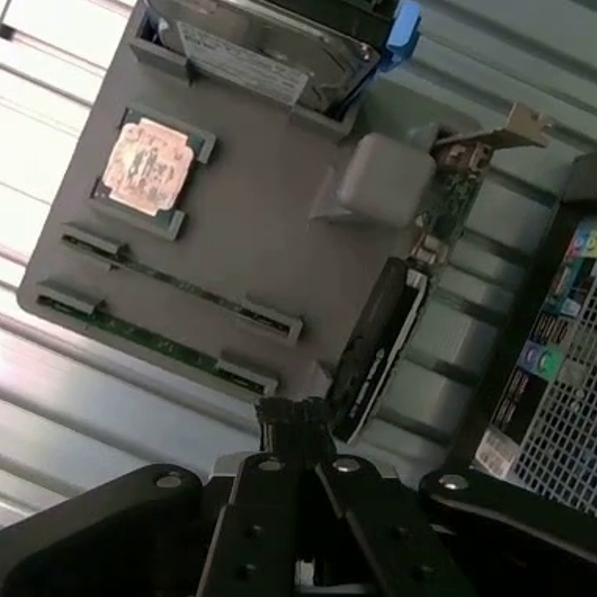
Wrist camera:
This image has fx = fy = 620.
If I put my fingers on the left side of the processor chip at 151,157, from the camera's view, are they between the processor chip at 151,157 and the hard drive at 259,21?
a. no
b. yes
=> a
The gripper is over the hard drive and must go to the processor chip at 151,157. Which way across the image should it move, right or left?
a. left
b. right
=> a
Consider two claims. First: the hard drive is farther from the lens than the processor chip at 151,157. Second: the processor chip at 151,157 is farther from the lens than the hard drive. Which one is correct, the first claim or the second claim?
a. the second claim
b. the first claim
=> a
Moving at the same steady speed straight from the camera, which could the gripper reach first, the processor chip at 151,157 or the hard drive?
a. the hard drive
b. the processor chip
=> a
